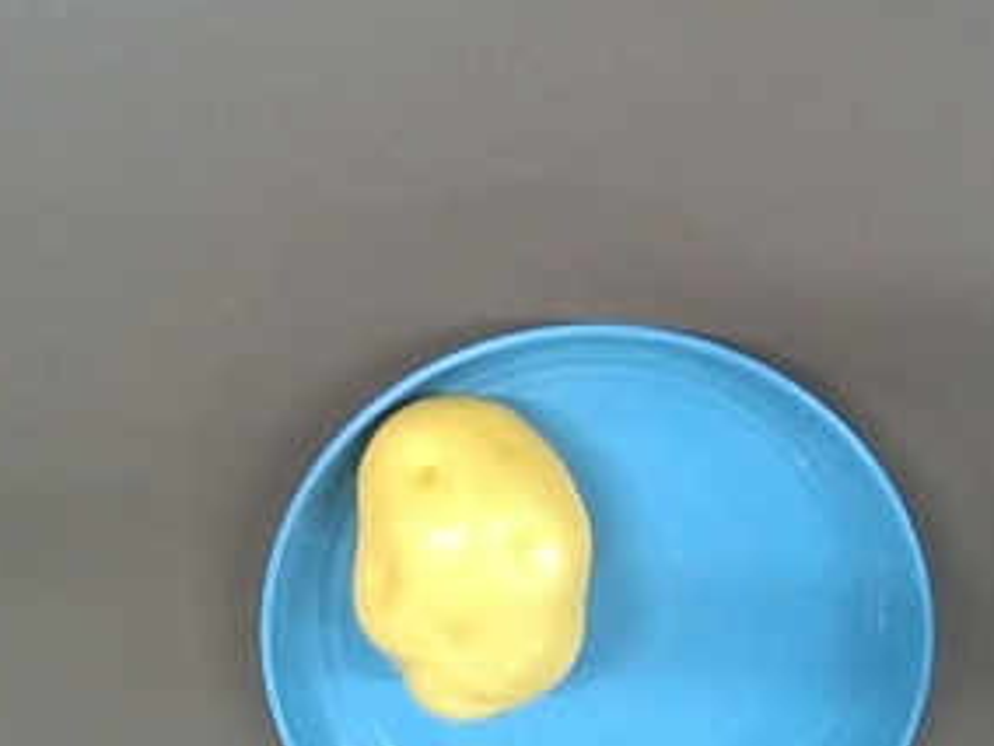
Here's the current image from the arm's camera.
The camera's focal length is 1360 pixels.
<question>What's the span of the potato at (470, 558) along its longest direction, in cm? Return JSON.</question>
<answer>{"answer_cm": 9.1}</answer>
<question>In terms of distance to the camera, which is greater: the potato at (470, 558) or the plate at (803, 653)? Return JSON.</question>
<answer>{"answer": "plate"}</answer>
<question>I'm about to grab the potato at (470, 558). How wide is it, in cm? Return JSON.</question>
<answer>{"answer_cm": 6.5}</answer>
